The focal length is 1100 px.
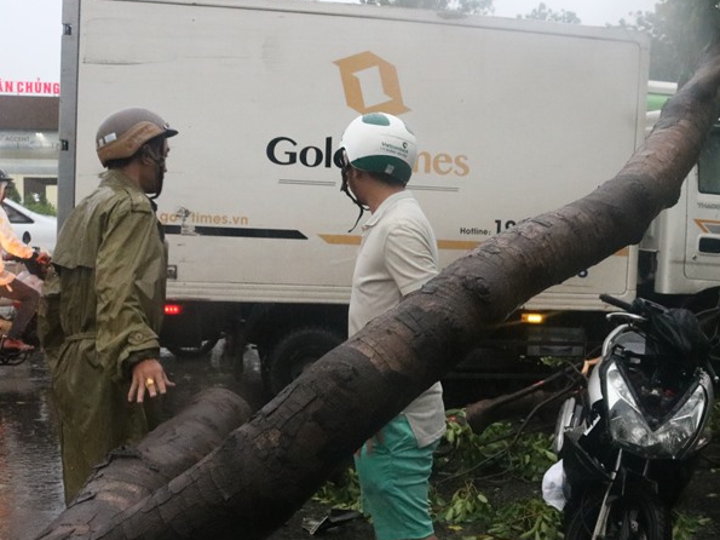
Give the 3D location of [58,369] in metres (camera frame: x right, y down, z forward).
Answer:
(-1.09, 0.36, 4.07)

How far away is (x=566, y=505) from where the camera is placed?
16.7ft

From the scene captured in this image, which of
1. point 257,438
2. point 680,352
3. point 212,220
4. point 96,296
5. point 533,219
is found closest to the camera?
point 257,438

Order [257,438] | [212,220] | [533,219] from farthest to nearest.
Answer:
1. [212,220]
2. [533,219]
3. [257,438]

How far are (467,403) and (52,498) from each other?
3.61 metres

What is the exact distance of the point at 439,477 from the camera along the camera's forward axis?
6.57 meters

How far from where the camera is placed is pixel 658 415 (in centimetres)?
490

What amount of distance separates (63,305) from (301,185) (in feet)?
13.5

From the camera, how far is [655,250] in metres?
9.12

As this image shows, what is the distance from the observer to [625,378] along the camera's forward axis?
16.5 ft

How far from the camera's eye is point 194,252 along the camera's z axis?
7.98 meters

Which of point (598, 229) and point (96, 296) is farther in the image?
point (96, 296)

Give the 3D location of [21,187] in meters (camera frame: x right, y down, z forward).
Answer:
(-9.42, -2.30, 31.56)

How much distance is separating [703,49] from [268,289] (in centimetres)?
496

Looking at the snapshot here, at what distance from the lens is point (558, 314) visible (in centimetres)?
876

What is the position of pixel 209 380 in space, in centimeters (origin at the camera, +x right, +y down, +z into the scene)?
(-136, 101, 1011)

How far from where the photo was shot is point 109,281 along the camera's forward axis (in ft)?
12.6

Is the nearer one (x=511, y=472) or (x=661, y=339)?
(x=661, y=339)

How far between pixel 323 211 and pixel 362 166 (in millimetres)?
4158

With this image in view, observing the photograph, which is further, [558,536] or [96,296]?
[558,536]

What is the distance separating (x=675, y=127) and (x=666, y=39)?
1.01 m

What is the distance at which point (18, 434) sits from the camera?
8180 millimetres

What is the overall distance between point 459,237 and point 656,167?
18.4 ft
